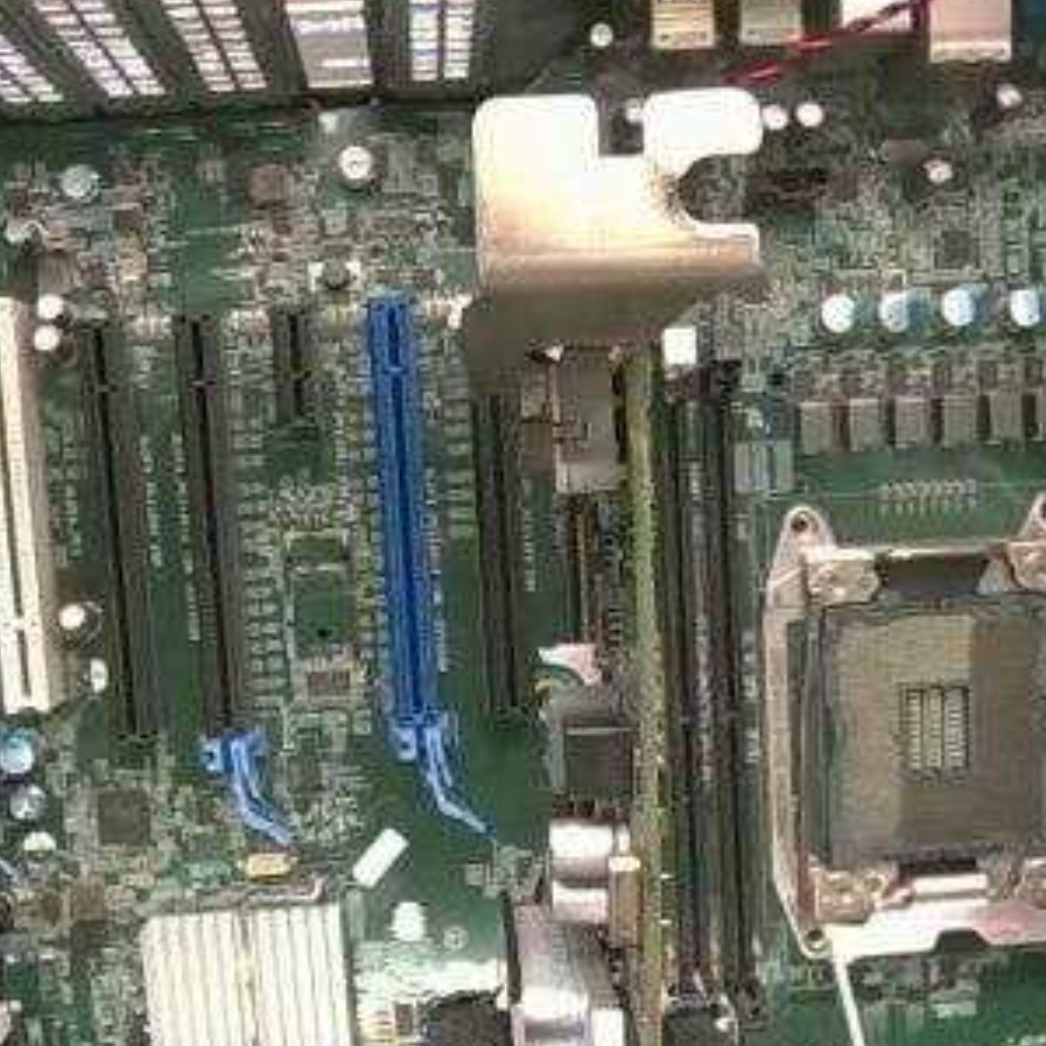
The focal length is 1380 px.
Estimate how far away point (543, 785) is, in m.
0.307
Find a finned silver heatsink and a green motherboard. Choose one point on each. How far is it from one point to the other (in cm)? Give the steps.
Finned silver heatsink: pixel (246, 1005), depth ≈ 30.4 cm
Green motherboard: pixel (292, 690), depth ≈ 30.3 cm
Gap across the image ≈ 7.1 cm
Depth gap = 30.4 - 30.3 = 0.1 cm
Total distance = sqrt(gap across the image^2 + depth gap^2) = sqrt(7.1^2 + 0.1^2) = 7.1 cm
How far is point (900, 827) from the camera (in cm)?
31.0
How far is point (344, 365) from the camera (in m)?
0.296
